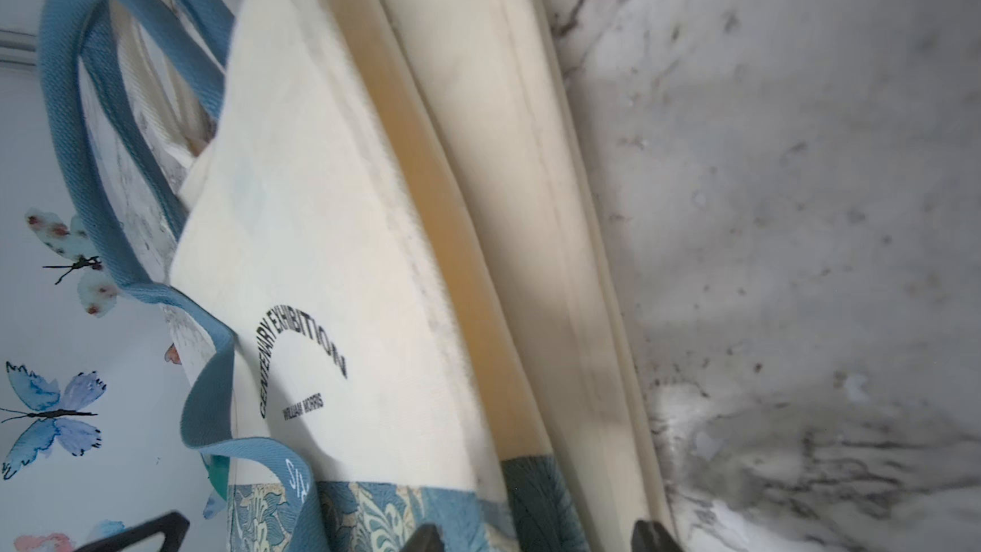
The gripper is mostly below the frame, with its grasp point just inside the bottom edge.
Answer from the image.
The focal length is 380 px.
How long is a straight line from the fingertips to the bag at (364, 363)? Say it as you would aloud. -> Eight centimetres.
